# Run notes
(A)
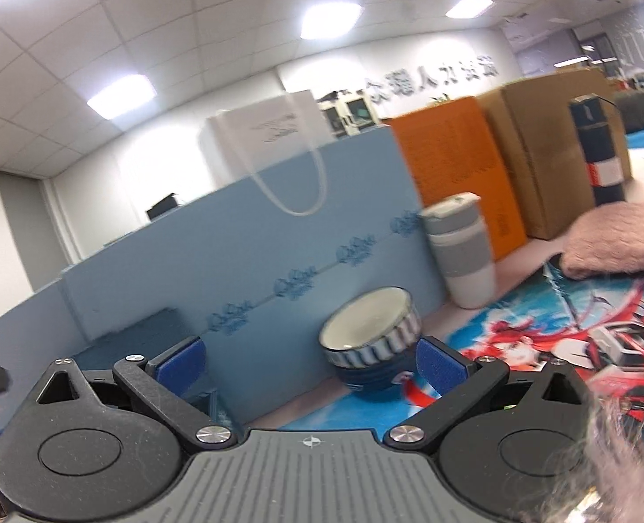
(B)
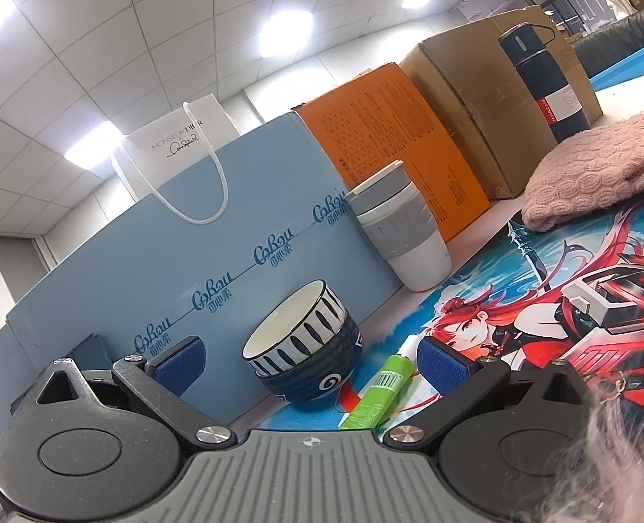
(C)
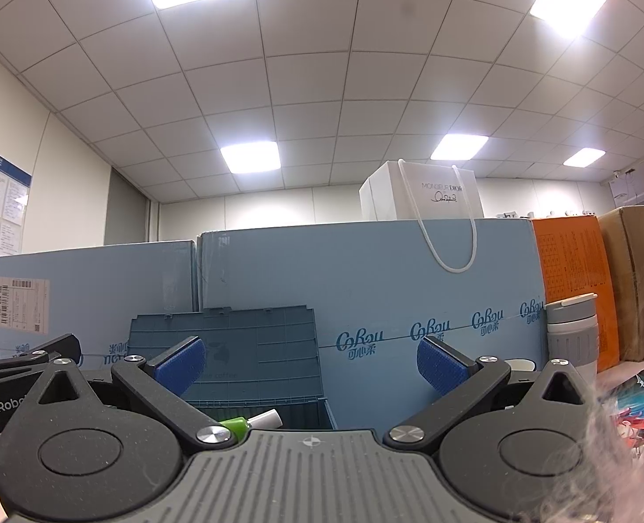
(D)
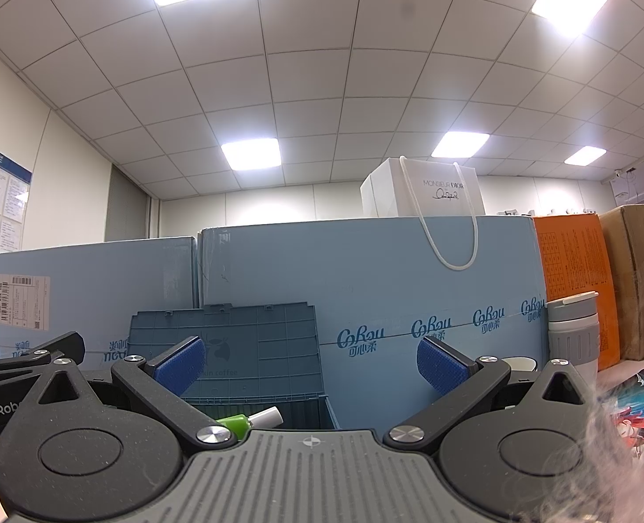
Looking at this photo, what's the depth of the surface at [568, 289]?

435 millimetres

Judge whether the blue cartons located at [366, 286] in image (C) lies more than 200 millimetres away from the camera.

yes

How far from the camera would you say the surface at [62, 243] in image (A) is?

3133 millimetres

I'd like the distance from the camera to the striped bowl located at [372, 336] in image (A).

314 millimetres

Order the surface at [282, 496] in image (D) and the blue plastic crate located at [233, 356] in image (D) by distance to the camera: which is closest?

the surface at [282, 496] in image (D)

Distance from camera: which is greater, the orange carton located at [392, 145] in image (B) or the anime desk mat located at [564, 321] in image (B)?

the orange carton

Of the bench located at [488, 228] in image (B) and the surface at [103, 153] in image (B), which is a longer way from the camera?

the surface at [103, 153] in image (B)

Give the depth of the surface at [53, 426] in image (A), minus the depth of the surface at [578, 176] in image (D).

-4207 millimetres

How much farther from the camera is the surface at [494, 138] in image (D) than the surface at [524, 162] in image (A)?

2805 millimetres

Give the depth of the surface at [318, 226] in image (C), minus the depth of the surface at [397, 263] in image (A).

-59 millimetres

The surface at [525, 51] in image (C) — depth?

1810 millimetres

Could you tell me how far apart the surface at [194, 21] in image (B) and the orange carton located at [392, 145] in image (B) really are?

2528 millimetres

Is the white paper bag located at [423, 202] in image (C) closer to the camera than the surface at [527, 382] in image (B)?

no

